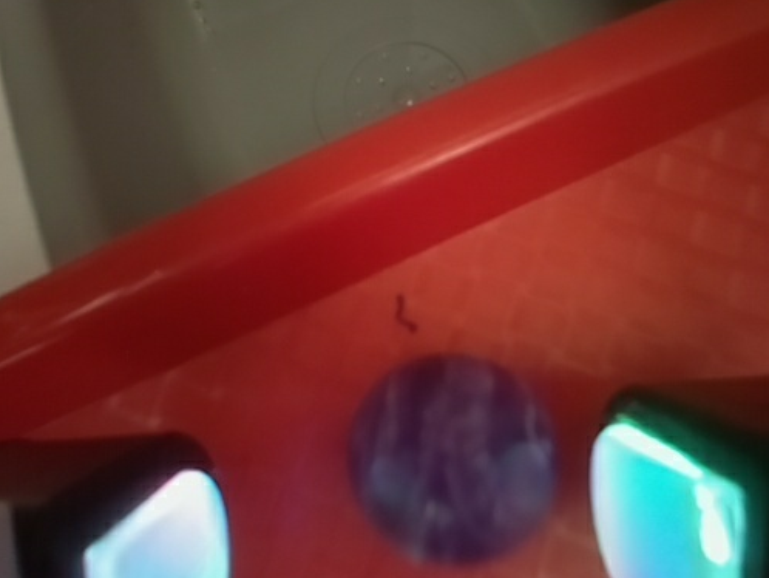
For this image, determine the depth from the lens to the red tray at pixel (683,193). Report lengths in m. Around 0.084 metres.
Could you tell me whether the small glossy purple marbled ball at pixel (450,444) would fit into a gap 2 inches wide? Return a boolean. True
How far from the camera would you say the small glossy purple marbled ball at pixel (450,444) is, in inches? Around 2.2 inches.
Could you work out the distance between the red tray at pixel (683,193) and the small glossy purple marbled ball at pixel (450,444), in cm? Around 5.9 centimetres.
